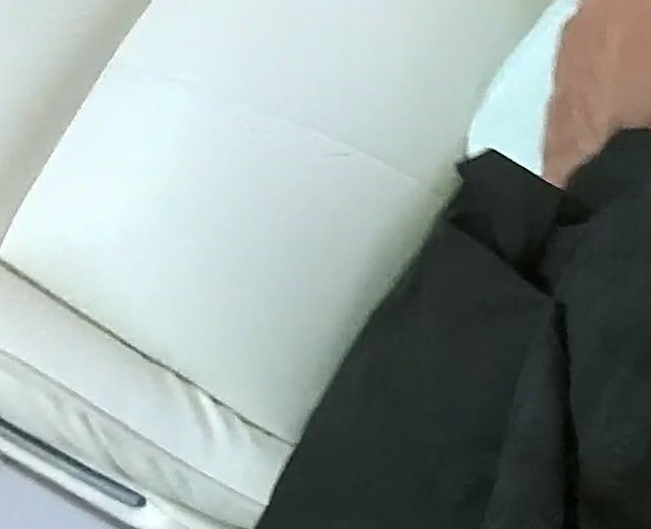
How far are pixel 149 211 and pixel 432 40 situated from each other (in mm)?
317

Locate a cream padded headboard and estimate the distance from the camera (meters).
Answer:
(246,94), 0.609 meters

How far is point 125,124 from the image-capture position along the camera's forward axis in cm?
60.8

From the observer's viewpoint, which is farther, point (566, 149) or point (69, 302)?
point (69, 302)

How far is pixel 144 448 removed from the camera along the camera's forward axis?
1.630ft

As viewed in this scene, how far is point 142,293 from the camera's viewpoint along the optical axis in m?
0.589

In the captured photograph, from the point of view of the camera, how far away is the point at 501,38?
608 millimetres

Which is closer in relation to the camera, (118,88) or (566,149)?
(566,149)

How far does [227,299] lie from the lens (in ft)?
1.977

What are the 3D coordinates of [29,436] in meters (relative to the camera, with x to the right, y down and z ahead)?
(-0.262, 0.123, 0.487)

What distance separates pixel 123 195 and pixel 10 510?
11.85 inches

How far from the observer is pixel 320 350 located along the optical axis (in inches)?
24.13

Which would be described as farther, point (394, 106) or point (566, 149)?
point (394, 106)

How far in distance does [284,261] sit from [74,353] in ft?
0.707

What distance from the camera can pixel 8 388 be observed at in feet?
1.517

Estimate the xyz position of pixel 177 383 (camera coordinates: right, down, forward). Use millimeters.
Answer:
(-136, 99, 552)

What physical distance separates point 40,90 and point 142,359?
1.075 ft

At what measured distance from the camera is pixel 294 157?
60.9cm
